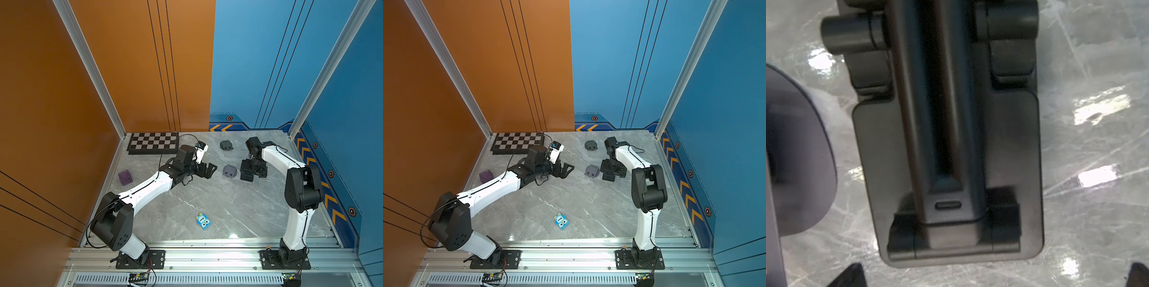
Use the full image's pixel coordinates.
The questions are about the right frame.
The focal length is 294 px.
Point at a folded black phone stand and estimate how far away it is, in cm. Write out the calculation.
Pixel: (945, 100)
Opposite edges: (851, 116), (1037, 98)
Apparent size = √((1037 − 851)² + (116 − 98)²) = 187 px
Actual size ≈ 7.0 cm
Depth = focal length × actual size ÷ apparent size = 294 × 7.0 ÷ 187 = 11.0 cm
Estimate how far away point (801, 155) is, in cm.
13.4
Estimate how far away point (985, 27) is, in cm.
9.7
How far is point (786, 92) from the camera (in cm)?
12.5
